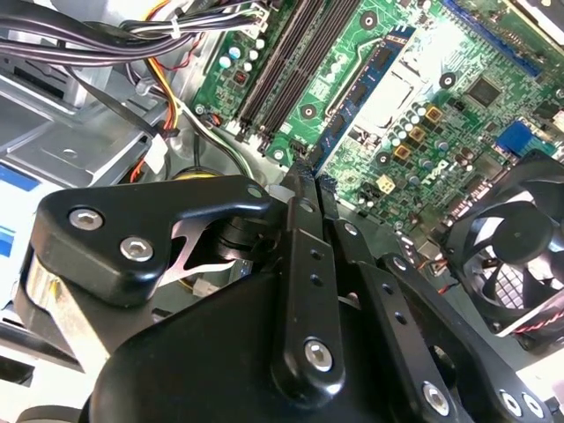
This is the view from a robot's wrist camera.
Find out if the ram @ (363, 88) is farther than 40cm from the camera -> no
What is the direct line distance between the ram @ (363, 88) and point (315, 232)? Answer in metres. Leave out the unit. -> 0.10
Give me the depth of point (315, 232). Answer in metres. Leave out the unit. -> 0.11
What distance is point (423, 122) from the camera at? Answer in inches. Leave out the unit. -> 11
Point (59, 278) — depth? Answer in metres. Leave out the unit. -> 0.07
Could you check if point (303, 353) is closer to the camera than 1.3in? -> no
